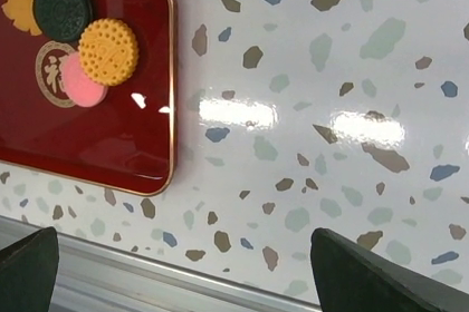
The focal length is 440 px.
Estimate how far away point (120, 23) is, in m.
0.313
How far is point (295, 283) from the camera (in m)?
0.335
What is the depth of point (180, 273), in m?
0.385
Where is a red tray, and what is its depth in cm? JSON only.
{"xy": [18, 120], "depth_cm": 41.4}
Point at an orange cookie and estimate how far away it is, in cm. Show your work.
Pixel: (107, 42)
Edge pixels: (108, 19), (108, 85)
Size in the image = 85 − 19 = 66 px
Physical size ≈ 4.6 cm
Distance from the camera = focal length × physical size ÷ size in the image = 440 × 4.6 ÷ 66 = 30.7 cm
